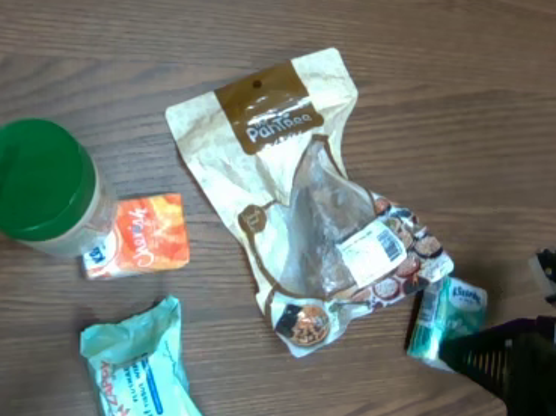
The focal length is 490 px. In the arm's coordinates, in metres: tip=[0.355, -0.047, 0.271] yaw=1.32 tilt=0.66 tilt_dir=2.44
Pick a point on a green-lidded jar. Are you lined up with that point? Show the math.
Green-lidded jar: pixel (30, 183)
Spot straight below the gripper: (105, 281)
Error right in the picture ≈ -0.048 m
Error up in the picture ≈ 0.057 m
Picture right, in the arm's axes = (cos(yaw), sin(yaw)) = (cos(1.32), sin(1.32)) = (0.248, 0.969)
Picture up, in the arm's axes = (-sin(yaw), cos(yaw)) = (-0.969, 0.248)
Move = error right × picture right + error up × picture up = -0.048 × (0.248, 0.969) + 0.057 × (-0.969, 0.248) = (-0.067, -0.032) m
New position = tip + move = (0.355, -0.047) + (-0.067, -0.032) = (0.288, -0.079) m
Length of the move = √((-0.067)² + (-0.032)²) = 0.074 m
Lined up (within 0.02 m)? 0.074 ≥ 0.02, so no
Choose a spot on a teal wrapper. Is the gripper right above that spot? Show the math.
Teal wrapper: pixel (146, 383)
Spot straight below the gripper: (105, 281)
Error right in the picture ≈ 0.029 m
Error up in the picture ≈ -0.068 m
Picture right, in the arm's axes = (cos(yaw), sin(yaw)) = (cos(1.32), sin(1.32)) = (0.248, 0.969)
Picture up, in the arm's axes = (-sin(yaw), cos(yaw)) = (-0.969, 0.248)
Move = error right × picture right + error up × picture up = 0.029 × (0.248, 0.969) + (-0.068) × (-0.969, 0.248) = (0.073, 0.011) m
New position = tip + move = (0.355, -0.047) + (0.073, 0.011) = (0.428, -0.036) m
Length of the move = √(0.073² + 0.011²) = 0.074 m
Lined up (within 0.02 m)? 0.074 ≥ 0.02, so no
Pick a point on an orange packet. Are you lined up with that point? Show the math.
Orange packet: pixel (139, 234)
Spot straight below the gripper: (105, 281)
Error right in the picture ≈ 0.022 m
Error up in the picture ≈ 0.032 m
Picture right, in the arm's axes = (cos(yaw), sin(yaw)) = (cos(1.32), sin(1.32)) = (0.248, 0.969)
Picture up, in the arm's axes = (-sin(yaw), cos(yaw)) = (-0.969, 0.248)
Move = error right × picture right + error up × picture up = 0.022 × (0.248, 0.969) + 0.032 × (-0.969, 0.248) = (-0.026, 0.029) m
New position = tip + move = (0.355, -0.047) + (-0.026, 0.029) = (0.329, -0.018) m
Length of the move = √((-0.026)² + 0.029²) = 0.039 m
Lined up (within 0.02 m)? 0.039 ≥ 0.02, so no
